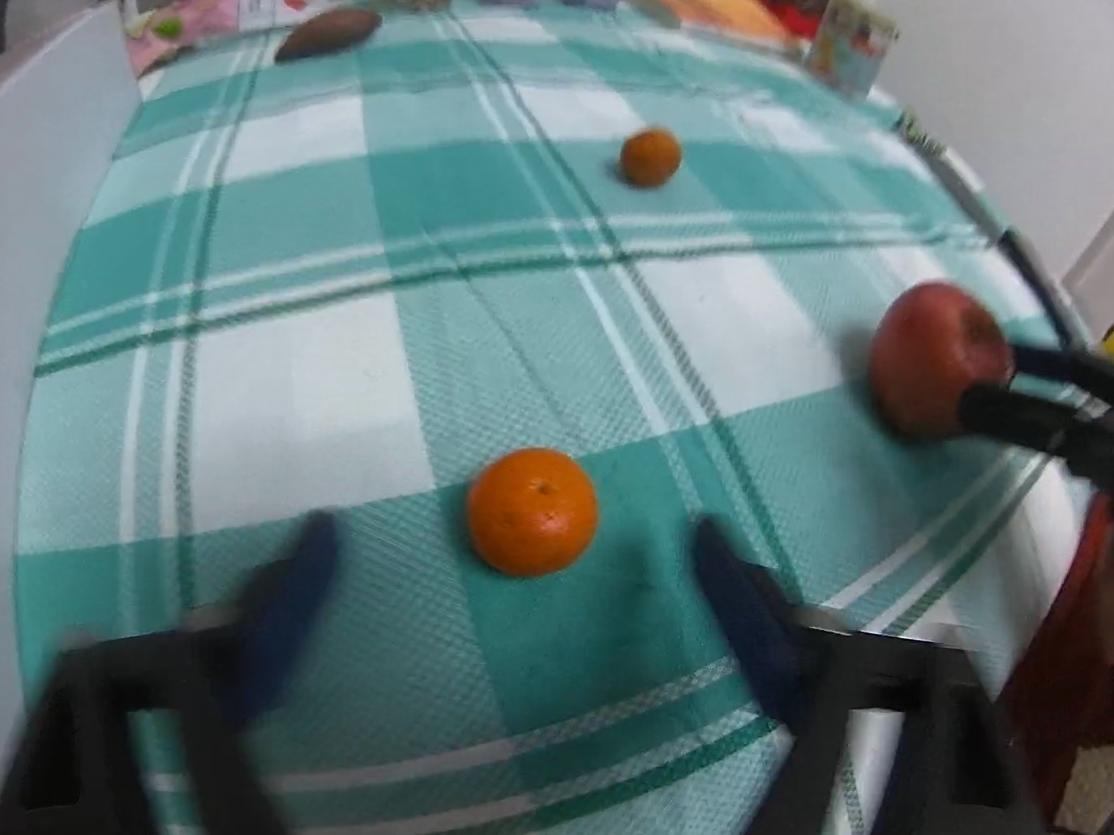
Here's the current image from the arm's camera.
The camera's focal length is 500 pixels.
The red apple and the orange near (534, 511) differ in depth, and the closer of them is the orange.
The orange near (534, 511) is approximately 3.1 cm in width.
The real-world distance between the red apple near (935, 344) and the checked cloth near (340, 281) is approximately 22.5 cm.
